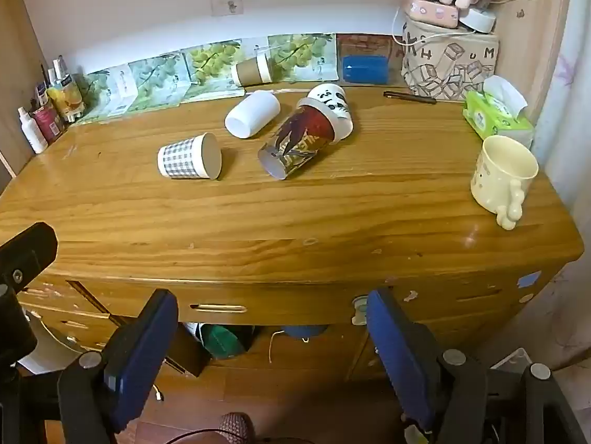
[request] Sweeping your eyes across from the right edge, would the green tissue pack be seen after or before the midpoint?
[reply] before
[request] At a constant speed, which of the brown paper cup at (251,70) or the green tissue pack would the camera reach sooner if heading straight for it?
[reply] the green tissue pack
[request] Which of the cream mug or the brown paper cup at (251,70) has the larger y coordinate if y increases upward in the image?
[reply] the brown paper cup
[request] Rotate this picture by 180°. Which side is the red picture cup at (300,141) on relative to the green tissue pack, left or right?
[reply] right
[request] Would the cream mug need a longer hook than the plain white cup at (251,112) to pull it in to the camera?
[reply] no
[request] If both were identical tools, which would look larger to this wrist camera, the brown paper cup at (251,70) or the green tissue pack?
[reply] the green tissue pack
